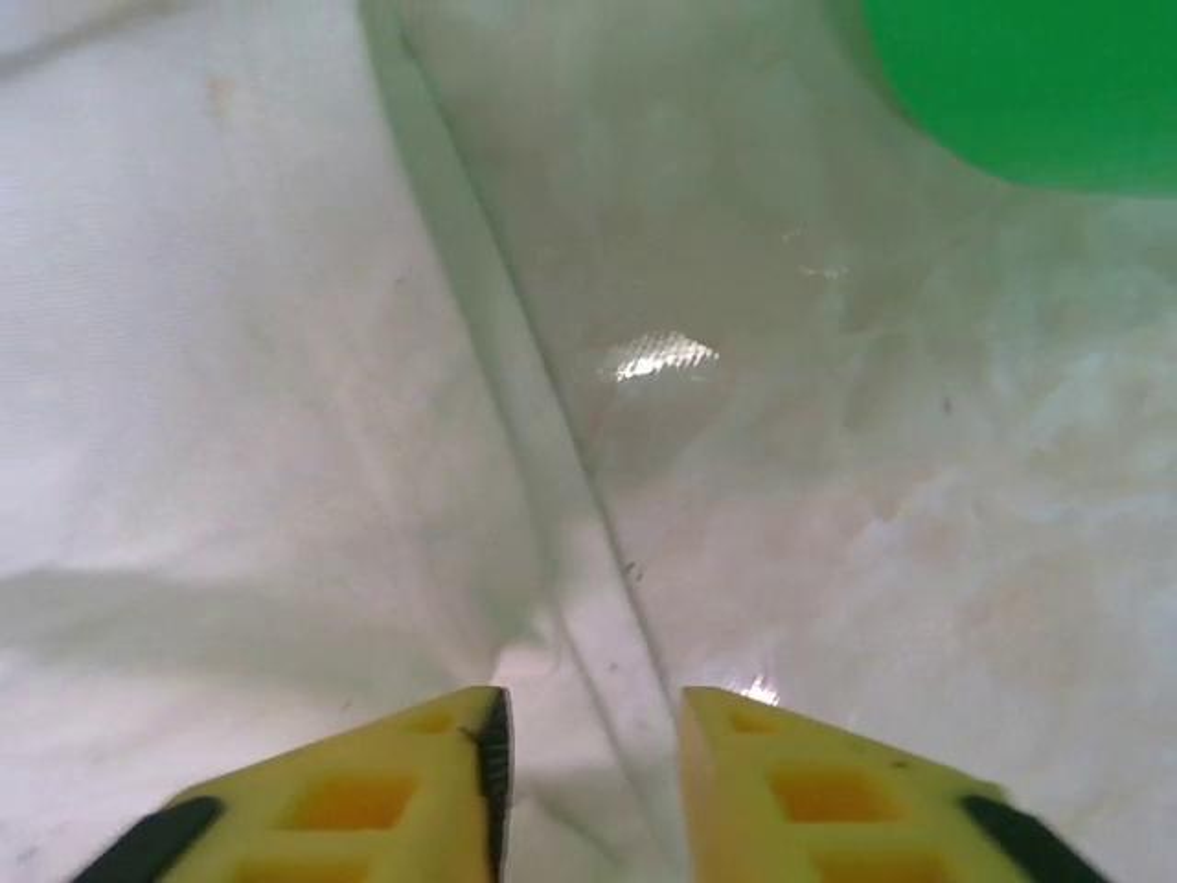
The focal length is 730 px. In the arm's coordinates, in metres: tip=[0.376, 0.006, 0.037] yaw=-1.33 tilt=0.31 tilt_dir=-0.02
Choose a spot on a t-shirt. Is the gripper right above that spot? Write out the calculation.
T-shirt: pixel (223, 366)
Where the gripper would land: (577, 627)
Error right in the picture: about -0.054 m
Error up in the picture: about 0.045 m
Picture right, in the arm's axes = (cos(yaw), sin(yaw)) = (cos(-1.33), sin(-1.33)) = (0.238, -0.971)
Picture up, in the arm's axes = (-sin(yaw), cos(yaw)) = (0.971, 0.238)
Move = error right * picture right + error up * picture up = -0.054 * (0.238, -0.971) + 0.045 * (0.971, 0.238) = (0.031, 0.063) m
New position = tip + move = (0.376, 0.006) + (0.031, 0.063) = (0.407, 0.069) m
Length of the move = sqrt(0.031^2 + 0.063^2) = 0.070 m
Lined up (within 0.02 m)? 0.070 >= 0.02, so no
